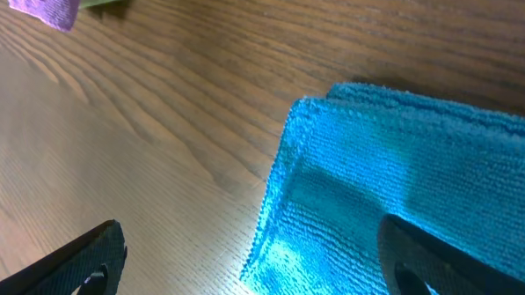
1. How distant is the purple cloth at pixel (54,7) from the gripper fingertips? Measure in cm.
It measures 21.9 centimetres.
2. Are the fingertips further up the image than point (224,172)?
No.
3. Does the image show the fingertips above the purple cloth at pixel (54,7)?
No.
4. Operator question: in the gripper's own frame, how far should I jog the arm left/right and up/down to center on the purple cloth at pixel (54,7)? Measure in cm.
Go 14.0 centimetres left and 7.0 centimetres up.
